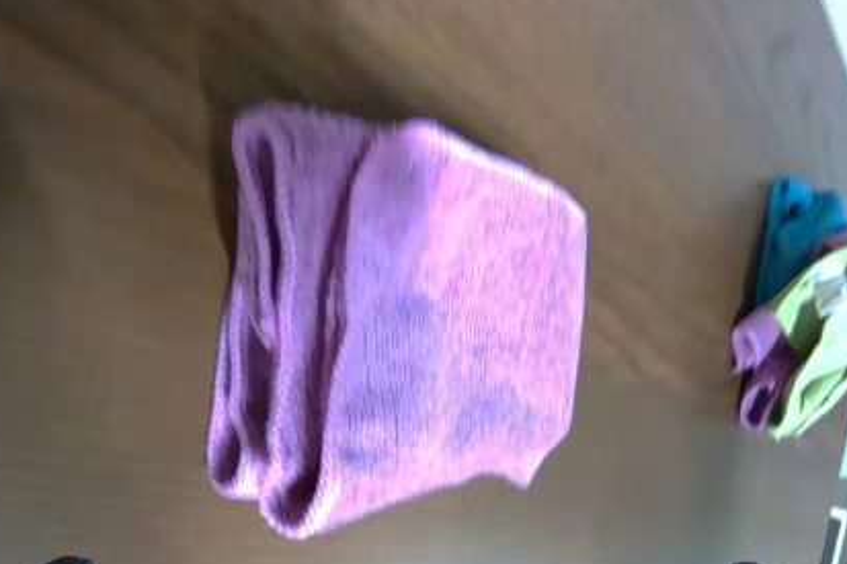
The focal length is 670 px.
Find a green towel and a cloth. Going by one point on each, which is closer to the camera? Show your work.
Green towel: pixel (839, 339), depth ≈ 48.8 cm
Cloth: pixel (402, 316), depth ≈ 19.1 cm
Compare the depths: 19.1 < 48.8
Closer to the camera: cloth
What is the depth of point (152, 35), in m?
0.17
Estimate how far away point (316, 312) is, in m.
0.17
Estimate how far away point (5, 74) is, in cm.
14.5
